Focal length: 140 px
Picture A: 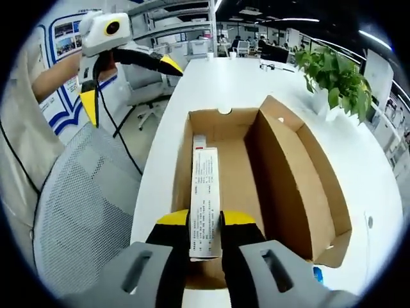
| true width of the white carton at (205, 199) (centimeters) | 2.6 |
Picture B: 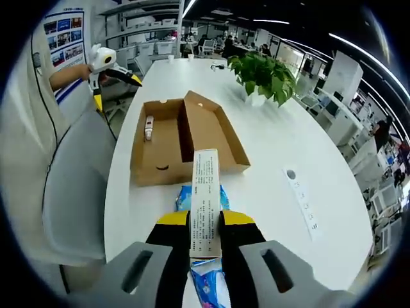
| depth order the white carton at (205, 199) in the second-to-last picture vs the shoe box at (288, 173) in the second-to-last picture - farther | shoe box |
